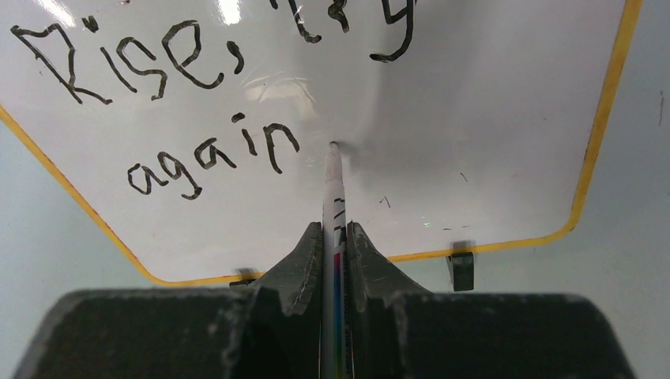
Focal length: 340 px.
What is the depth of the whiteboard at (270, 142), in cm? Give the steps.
Physical size ≈ 30.4 cm
Edge pixels: (24, 142), (600, 142)
Size in the image = 600 - 24 = 576 px
Depth = focal length · physical size / size in the image = 340 · 30.4 / 576 = 17.9 cm
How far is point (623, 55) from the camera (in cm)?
14.4
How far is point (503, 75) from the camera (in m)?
0.152
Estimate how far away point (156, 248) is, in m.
0.233
